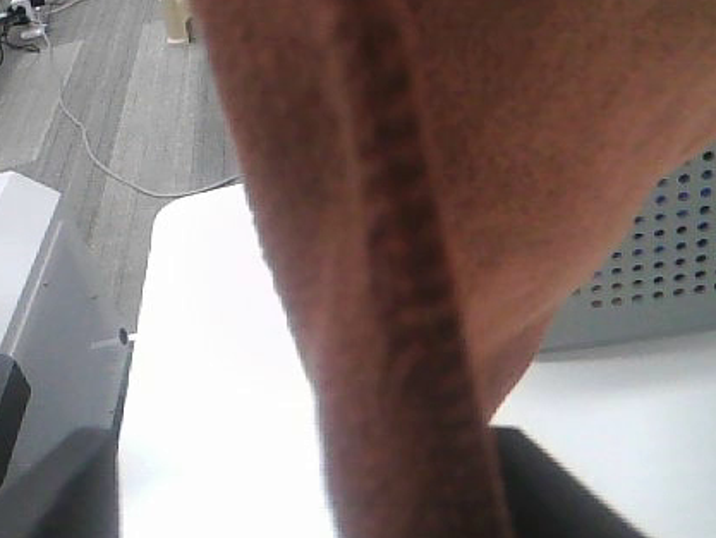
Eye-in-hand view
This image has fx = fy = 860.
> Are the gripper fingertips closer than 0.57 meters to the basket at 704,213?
yes
